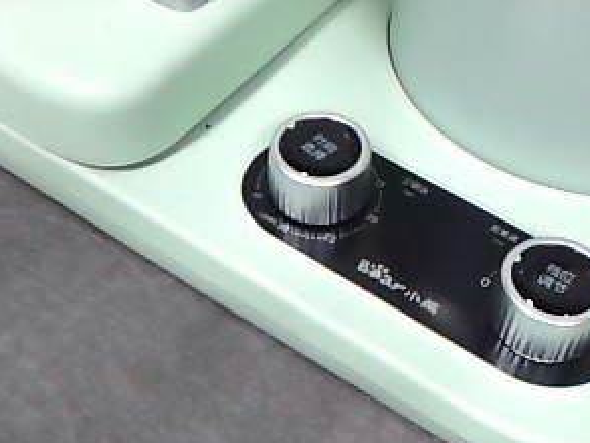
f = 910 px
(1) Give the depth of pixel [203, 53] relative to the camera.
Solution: roughly 30.8 centimeters
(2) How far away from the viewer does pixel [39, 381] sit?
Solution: roughly 32.1 centimeters
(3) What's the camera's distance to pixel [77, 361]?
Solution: roughly 32.7 centimeters
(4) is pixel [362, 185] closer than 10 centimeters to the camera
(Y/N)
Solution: N
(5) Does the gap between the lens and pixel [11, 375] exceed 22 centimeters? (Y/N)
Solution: Y
